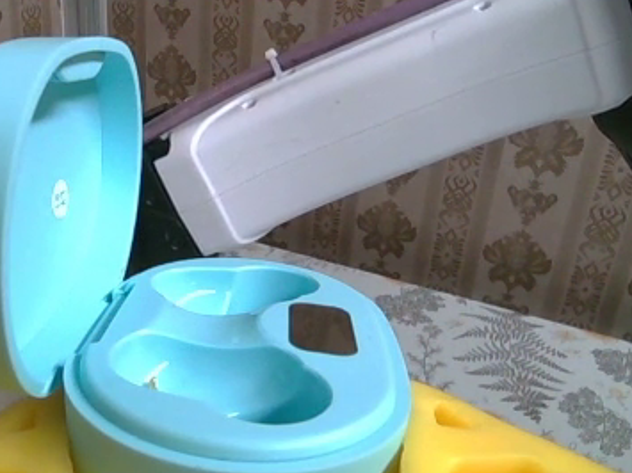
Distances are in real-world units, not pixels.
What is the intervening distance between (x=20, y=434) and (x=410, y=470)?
0.133ft

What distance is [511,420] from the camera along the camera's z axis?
58.0 centimetres

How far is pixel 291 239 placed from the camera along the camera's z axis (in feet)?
2.81

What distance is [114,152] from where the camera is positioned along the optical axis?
10.2 centimetres

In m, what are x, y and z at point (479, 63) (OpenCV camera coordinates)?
(0.060, -0.064, 0.260)

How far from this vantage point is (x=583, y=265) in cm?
74.9

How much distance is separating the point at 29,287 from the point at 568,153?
2.257ft

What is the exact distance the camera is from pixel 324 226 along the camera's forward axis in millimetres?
834

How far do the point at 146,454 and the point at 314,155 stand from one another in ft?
0.71

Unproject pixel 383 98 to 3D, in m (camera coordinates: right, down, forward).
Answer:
(0.025, -0.052, 0.265)

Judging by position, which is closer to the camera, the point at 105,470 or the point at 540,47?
the point at 105,470

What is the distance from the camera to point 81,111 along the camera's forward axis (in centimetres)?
9.1

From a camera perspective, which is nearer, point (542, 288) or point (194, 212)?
point (194, 212)

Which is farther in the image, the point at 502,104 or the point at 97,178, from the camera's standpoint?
the point at 502,104

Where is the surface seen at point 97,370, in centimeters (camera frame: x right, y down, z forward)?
(-2.3, 1.4, 7.1)

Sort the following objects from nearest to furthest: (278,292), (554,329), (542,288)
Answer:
(278,292) → (554,329) → (542,288)

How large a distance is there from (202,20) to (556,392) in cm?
52.0

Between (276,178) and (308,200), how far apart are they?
1.6 cm

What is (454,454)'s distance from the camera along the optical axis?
0.07 meters

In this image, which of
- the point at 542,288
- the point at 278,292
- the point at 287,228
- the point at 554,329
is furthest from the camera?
the point at 287,228

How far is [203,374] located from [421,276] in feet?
2.45

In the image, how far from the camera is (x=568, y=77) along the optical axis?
26.1cm

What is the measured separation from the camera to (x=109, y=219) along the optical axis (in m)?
0.10
